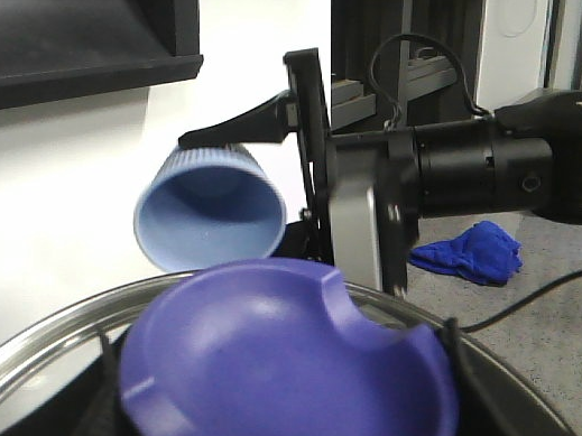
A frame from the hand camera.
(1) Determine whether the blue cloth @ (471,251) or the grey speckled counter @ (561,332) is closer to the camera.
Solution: the grey speckled counter
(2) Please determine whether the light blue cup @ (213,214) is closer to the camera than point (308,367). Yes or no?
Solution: no
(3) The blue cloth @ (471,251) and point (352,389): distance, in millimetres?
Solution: approximately 757 millimetres
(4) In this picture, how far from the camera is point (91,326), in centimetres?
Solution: approximately 18.3 centimetres
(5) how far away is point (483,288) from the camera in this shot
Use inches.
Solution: approximately 30.5 inches
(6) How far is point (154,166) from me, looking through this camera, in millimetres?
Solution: approximately 609 millimetres
